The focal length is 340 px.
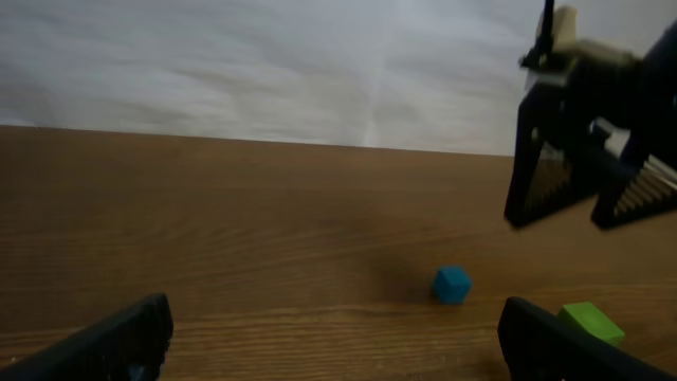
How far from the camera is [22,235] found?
0.34 m

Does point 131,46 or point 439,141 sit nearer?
point 131,46

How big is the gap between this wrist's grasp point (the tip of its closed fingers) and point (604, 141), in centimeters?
16.7

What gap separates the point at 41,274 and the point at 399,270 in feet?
1.13

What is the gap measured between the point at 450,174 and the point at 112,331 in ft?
2.06

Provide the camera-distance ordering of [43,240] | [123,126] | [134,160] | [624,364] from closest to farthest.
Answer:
[624,364] < [43,240] < [134,160] < [123,126]

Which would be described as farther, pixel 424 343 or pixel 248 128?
pixel 248 128

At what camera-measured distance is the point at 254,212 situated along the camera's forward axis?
436 millimetres

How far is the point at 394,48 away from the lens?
23.34 inches

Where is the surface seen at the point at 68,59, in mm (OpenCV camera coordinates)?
(-383, -192, 495)

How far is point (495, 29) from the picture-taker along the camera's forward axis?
612mm

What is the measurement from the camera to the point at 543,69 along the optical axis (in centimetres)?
23.6

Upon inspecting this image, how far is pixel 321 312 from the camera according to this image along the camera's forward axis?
0.32 metres

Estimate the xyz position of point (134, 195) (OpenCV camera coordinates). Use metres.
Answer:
(-0.243, 0.005, 0.423)

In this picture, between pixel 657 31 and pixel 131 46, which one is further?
pixel 657 31

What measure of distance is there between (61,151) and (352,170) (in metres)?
0.43

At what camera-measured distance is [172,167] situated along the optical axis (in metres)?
0.49

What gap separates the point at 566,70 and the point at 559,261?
0.33 m

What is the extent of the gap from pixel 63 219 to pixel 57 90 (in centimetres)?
26.6

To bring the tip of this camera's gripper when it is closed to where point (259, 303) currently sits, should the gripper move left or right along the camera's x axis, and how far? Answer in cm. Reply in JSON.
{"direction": "left", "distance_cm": 6.5}

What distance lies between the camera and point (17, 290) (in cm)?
28.2

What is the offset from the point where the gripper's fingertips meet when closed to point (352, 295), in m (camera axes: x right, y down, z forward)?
(0.021, 0.068, 0.243)

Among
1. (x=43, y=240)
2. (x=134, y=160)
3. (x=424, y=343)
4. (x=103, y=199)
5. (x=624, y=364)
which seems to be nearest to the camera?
(x=624, y=364)

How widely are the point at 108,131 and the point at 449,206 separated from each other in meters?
0.56

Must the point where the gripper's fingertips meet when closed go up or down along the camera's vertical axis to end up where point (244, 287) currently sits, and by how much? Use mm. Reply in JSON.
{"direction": "down", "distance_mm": 56}

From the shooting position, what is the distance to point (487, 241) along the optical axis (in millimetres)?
464

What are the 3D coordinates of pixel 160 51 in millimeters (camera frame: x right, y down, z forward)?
(-259, -213, 518)
